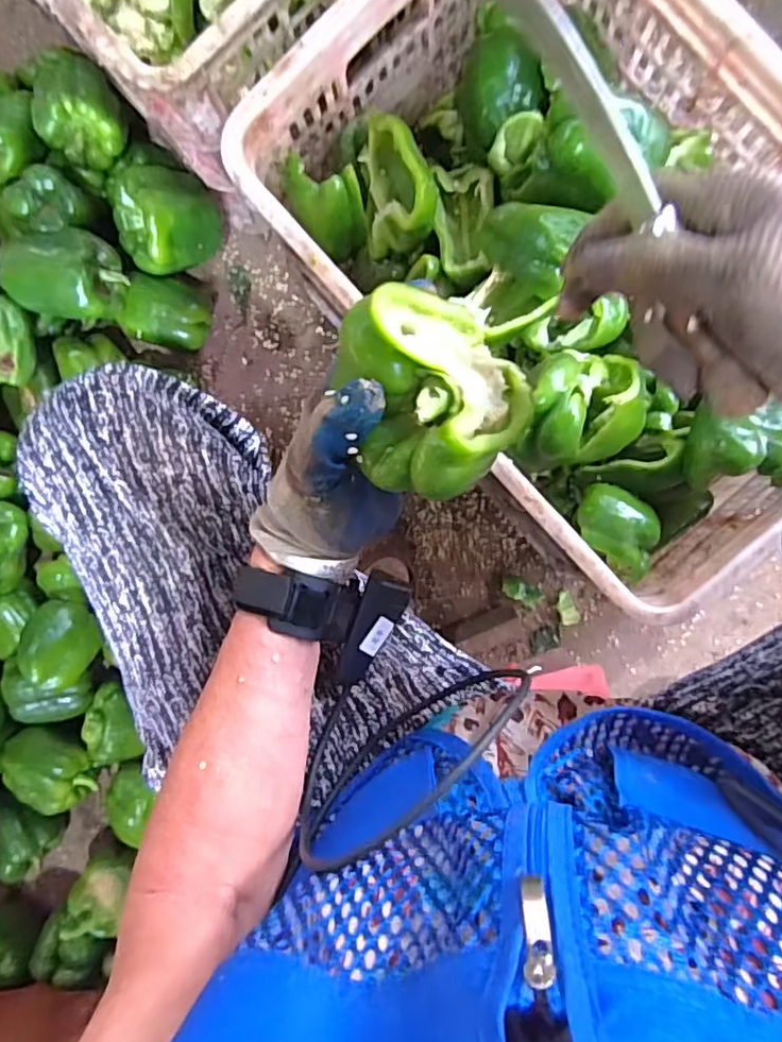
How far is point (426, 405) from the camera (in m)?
0.280
